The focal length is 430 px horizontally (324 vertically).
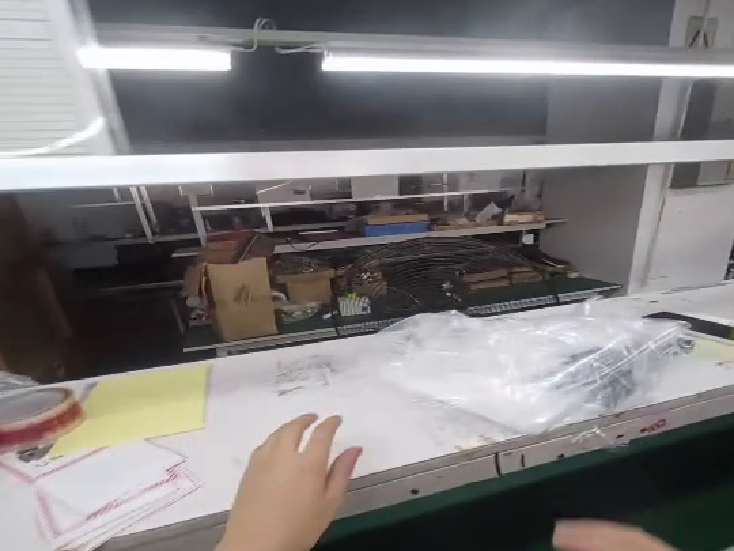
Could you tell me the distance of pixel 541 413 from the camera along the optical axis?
45.3 cm

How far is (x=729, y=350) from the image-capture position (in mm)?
618

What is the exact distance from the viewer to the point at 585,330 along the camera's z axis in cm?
61.2

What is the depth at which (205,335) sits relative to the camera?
2043mm

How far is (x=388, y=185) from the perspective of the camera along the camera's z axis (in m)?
2.506

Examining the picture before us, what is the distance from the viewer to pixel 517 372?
49.7 centimetres

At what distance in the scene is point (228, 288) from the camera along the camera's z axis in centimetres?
181.4

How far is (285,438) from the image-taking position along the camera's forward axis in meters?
0.346

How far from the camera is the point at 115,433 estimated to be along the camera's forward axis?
51.1 centimetres

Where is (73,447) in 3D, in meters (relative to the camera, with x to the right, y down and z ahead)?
(-0.345, 0.269, 0.488)

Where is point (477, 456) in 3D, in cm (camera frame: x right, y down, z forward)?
(11.6, 25.1, 42.2)

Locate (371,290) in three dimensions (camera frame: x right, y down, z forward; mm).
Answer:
(26, 114, 2249)
